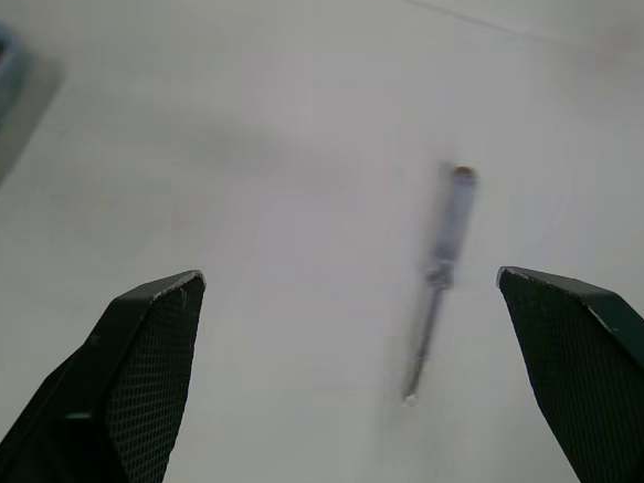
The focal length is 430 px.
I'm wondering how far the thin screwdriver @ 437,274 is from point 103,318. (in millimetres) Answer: Around 188 millimetres.
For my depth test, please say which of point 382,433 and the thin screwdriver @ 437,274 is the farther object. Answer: The farther one is the thin screwdriver @ 437,274.
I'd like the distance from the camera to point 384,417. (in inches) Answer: Point 384,417 sits about 8 inches away.
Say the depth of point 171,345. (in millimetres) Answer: 80 millimetres, roughly.
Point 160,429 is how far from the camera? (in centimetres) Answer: 7 centimetres from the camera.
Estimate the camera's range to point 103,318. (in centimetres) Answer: 7 centimetres, roughly.
